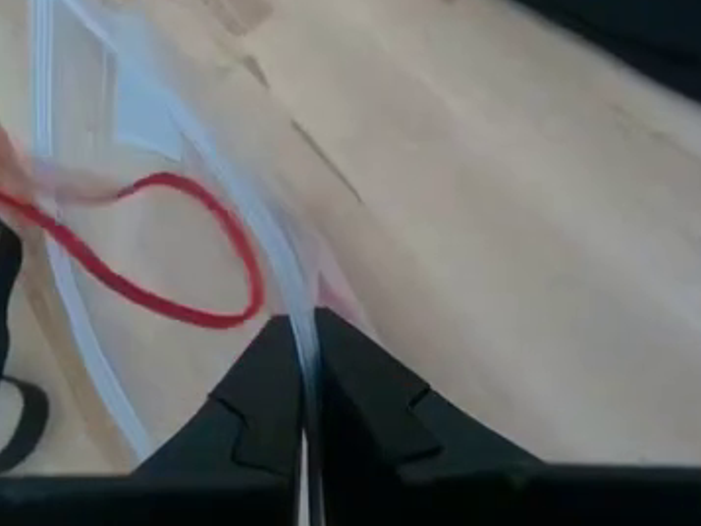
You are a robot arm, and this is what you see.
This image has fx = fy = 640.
Query: Can you measure the surface at (x=501, y=65) to the surface at (x=77, y=187)?
Result: That's roughly 204 mm.
Query: Can you measure the surface at (x=136, y=316) to the surface at (x=376, y=179)?
Result: That's roughly 118 mm.
Query: Can you measure the surface at (x=495, y=387) to the surface at (x=560, y=309)?
Result: That's roughly 34 mm.
